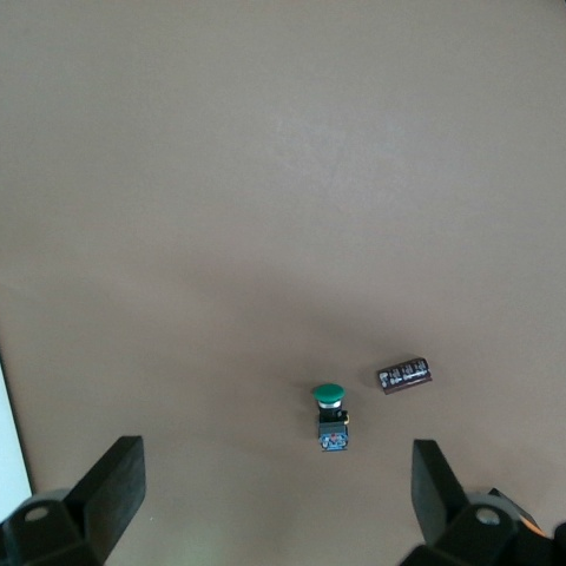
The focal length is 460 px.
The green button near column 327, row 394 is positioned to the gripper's right.
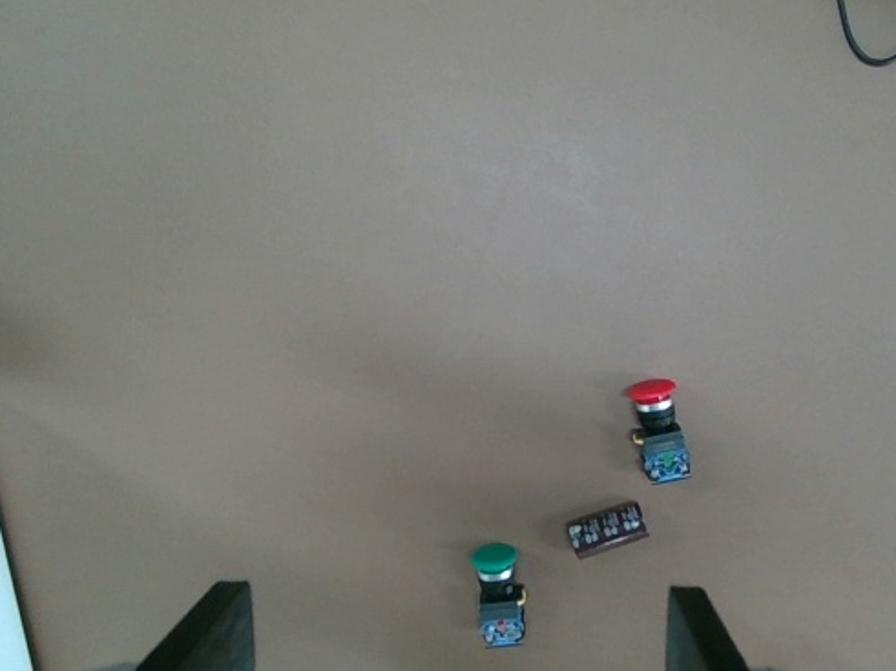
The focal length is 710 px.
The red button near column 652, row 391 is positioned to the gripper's right.
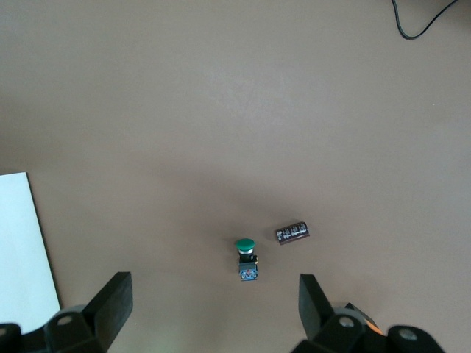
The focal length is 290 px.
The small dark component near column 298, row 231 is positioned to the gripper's right.
